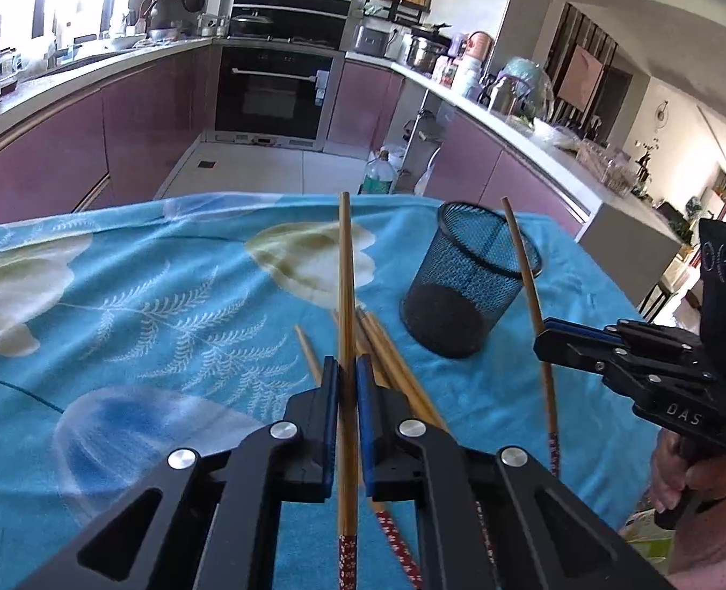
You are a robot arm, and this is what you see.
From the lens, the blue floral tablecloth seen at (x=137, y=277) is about 229 mm away.
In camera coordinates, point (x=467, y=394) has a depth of 244 mm.
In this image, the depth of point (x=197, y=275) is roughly 252 mm.
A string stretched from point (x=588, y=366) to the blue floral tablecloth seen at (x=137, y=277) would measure 320 mm.
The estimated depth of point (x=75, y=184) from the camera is 621 mm.
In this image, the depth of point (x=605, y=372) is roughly 131 mm.
